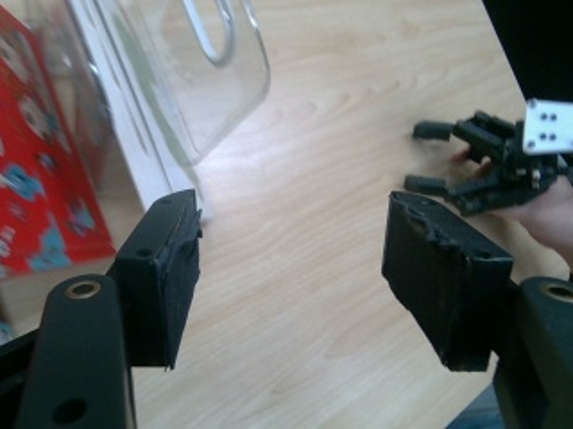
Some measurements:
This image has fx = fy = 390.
Weighing the spot at <351, 369> against the spot at <453, 20> for camera distance, the nearer is the spot at <351, 369>.
Weighing the spot at <253, 65> against the spot at <461, 59> for camera distance, the nearer is the spot at <253, 65>.
Weighing the spot at <179, 277> against the spot at <400, 84> for camera distance, the nearer is the spot at <179, 277>.
The spot at <380, 31> has a depth from the camera of 48.3 cm.
The spot at <400, 84> lies at a distance from the spot at <351, 369> of about 33.1 cm.
A straight line from the spot at <179, 277> to the spot at <453, 20> would be 61.3 cm long.
From the spot at <461, 59> to the spot at <253, 65> it is 44.4 cm.
